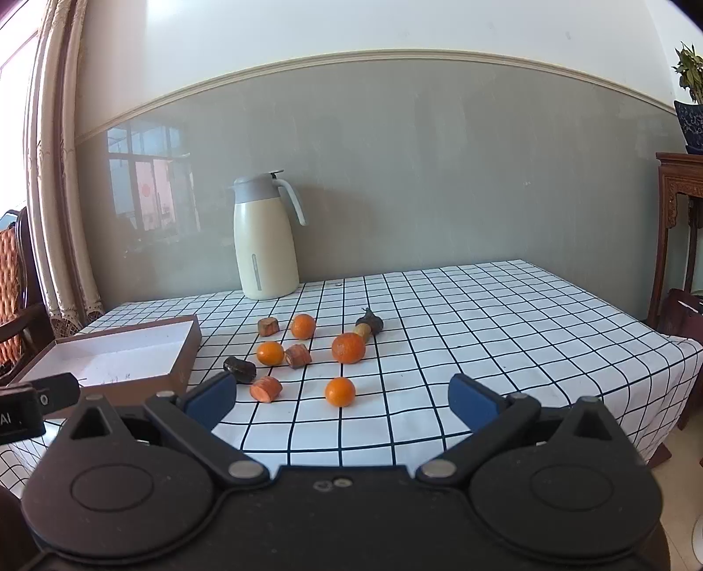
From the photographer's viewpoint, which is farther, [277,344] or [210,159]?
[210,159]

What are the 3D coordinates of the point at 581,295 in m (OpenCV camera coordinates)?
(0.437, -0.004, 0.492)

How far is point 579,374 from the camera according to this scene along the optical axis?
289mm

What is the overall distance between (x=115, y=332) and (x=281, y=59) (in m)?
0.71

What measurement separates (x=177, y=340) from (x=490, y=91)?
0.89 m

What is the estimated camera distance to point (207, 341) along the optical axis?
1.685 ft

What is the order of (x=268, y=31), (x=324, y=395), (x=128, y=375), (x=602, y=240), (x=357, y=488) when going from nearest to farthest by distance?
(x=357, y=488)
(x=324, y=395)
(x=128, y=375)
(x=268, y=31)
(x=602, y=240)

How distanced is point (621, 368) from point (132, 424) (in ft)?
1.42

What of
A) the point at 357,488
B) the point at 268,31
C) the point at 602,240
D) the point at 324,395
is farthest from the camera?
the point at 602,240

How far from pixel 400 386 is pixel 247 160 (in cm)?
63.4

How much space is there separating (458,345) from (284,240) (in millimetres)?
425

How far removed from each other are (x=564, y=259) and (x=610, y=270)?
20.5cm

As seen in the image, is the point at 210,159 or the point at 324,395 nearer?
the point at 324,395

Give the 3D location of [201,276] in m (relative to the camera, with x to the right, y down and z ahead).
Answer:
(-0.371, -0.055, 0.796)

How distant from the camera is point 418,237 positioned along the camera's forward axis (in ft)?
2.50

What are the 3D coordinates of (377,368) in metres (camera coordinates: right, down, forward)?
(0.039, 0.085, 0.387)

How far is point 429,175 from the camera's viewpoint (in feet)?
2.36

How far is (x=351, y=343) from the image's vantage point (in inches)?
15.55

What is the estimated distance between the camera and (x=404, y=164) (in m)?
0.71

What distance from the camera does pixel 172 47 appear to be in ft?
2.01

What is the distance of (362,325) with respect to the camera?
44.8 cm

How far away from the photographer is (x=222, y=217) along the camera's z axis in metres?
0.75

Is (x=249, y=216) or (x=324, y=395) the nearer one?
(x=324, y=395)
